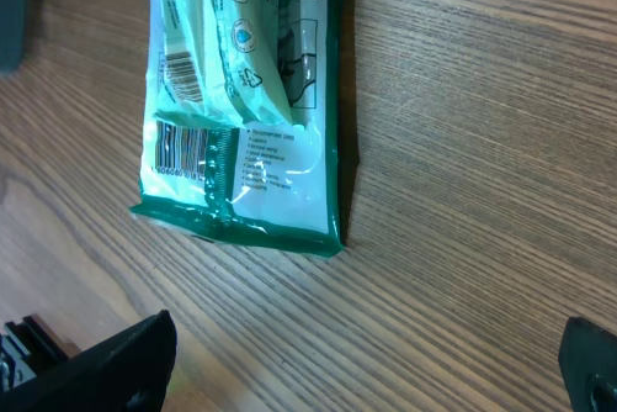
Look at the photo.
<question>How should the jaws travel relative to themselves to get to the barcode near (181, 142), in inches? No need to be exact.</question>
<answer>4 inches left, 0 inches up, 6 inches forward</answer>
<question>Estimate the distance between the fingertips and the package near (239, 185). Answer in inches. No need to be exact.</question>
<answer>6 inches</answer>
